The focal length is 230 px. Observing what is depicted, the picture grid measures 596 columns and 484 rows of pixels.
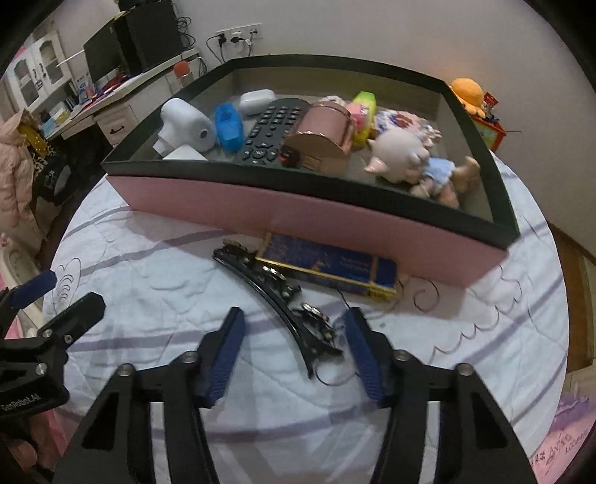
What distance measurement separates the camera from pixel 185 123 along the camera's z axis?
0.15 m

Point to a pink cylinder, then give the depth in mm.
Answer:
(322,132), 125 mm

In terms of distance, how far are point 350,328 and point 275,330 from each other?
40 mm

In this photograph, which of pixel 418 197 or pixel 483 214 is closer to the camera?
pixel 418 197

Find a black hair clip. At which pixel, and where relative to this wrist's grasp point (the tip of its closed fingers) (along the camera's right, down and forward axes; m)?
(283, 302), offset (-0.006, -0.012, -0.011)

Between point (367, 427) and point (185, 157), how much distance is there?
0.22 metres

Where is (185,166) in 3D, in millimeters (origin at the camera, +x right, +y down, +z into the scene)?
(-58, -47, 107)

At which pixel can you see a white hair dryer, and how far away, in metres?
(188, 125), 0.156 metres

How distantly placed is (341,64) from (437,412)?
13.22 inches

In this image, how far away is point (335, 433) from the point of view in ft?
0.29

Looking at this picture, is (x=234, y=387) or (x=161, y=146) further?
(x=161, y=146)

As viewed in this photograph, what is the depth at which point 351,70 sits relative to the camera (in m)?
0.20

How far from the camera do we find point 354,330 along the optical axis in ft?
0.33

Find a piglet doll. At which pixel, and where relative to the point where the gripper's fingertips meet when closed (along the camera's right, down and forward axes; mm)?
[400,153], offset (68, -103, -2)

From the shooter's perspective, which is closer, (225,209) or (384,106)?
(225,209)

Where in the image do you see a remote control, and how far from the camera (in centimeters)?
(270, 130), 17.3 centimeters

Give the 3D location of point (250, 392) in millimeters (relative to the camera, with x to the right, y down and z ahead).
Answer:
(-22, 70, 101)

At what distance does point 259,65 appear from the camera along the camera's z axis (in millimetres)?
225

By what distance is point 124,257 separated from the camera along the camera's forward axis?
14.6cm

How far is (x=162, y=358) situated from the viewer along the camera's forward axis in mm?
110

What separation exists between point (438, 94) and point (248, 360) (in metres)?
0.32

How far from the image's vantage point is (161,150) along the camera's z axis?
16.5 cm
